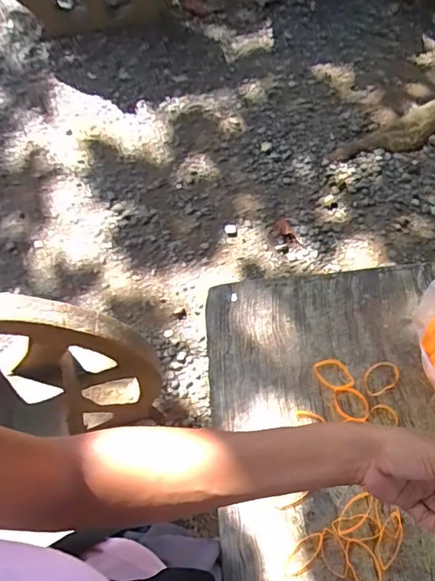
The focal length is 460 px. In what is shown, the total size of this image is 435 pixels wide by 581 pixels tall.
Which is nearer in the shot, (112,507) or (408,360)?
(112,507)

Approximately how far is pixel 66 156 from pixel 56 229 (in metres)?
0.35

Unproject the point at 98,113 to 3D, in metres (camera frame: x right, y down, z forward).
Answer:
(-0.384, -0.608, 2.177)

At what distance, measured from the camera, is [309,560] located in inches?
19.85

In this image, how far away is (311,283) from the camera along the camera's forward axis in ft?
2.39

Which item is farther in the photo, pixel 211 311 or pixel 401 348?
pixel 211 311

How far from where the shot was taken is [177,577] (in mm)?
311

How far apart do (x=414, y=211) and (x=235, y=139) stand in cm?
77.4

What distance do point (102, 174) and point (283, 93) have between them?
80.2 cm

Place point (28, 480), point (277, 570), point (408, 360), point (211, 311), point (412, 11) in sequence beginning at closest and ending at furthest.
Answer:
point (28, 480)
point (277, 570)
point (408, 360)
point (211, 311)
point (412, 11)

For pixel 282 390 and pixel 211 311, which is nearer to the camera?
pixel 282 390

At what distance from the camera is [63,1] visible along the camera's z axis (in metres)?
2.32

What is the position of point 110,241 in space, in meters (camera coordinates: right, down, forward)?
(-0.320, -0.123, 1.835)

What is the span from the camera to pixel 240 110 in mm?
2106

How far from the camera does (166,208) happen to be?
6.172 ft

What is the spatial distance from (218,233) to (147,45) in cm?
92.2

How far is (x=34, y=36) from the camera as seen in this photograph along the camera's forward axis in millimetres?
2266

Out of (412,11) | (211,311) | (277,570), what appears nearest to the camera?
(277,570)

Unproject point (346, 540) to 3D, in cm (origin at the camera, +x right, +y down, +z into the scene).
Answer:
(15.7, 31.1, 50.3)

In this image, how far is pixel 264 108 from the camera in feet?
6.92

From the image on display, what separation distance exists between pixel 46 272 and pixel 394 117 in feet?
4.39

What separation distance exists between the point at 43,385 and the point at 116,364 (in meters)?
0.15

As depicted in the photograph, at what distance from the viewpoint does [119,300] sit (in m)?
1.72
